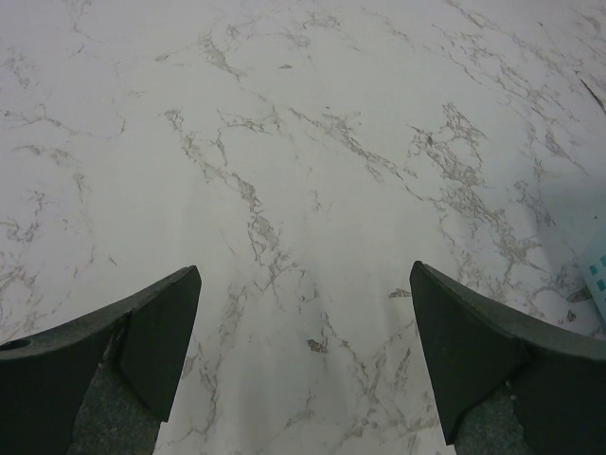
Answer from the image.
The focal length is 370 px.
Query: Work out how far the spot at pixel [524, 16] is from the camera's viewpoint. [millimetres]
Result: The depth is 419 mm.
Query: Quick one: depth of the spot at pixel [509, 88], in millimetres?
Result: Around 349 mm.
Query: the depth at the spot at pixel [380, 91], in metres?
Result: The camera is 0.330 m from the spot at pixel [380, 91].
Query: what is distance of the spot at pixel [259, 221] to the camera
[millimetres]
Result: 251 mm or so.
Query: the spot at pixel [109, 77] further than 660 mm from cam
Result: no
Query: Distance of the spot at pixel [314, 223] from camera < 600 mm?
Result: yes
